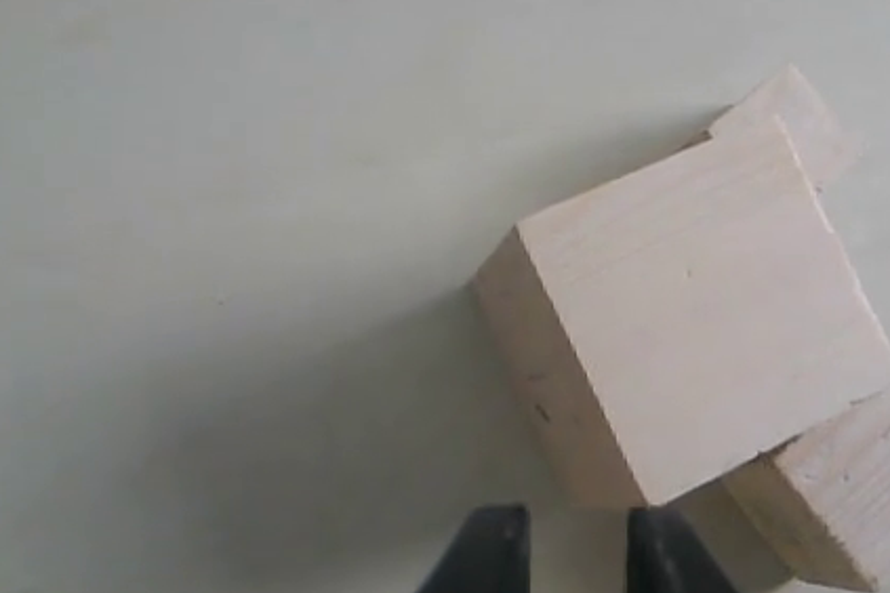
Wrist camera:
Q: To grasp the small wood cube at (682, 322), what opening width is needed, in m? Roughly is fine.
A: 0.10 m
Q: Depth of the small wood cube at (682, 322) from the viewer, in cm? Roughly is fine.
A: 26 cm
